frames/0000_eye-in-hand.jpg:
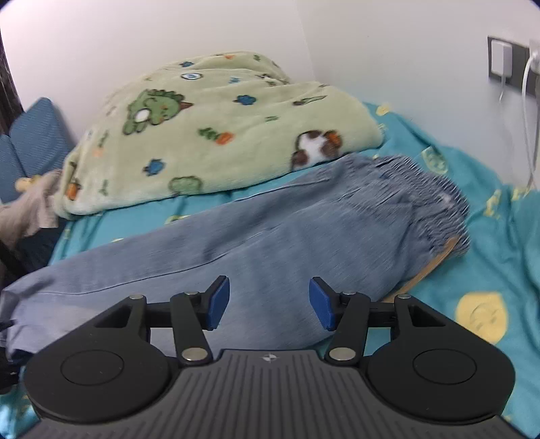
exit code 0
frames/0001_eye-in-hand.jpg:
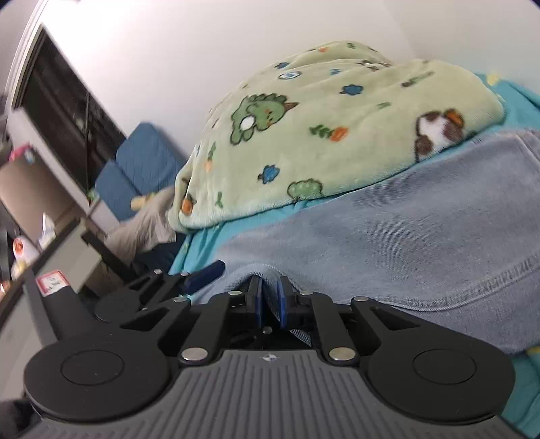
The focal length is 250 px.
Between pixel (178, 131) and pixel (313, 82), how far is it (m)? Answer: around 0.837 m
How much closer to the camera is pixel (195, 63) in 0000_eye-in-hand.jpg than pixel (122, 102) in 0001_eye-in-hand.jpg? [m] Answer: 0.297 m
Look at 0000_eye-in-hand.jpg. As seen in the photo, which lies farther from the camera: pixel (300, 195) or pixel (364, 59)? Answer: pixel (364, 59)
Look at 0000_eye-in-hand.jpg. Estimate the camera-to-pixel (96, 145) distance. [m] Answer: around 0.548 m
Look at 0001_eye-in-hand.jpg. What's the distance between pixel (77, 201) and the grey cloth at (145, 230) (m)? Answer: around 1.205 m
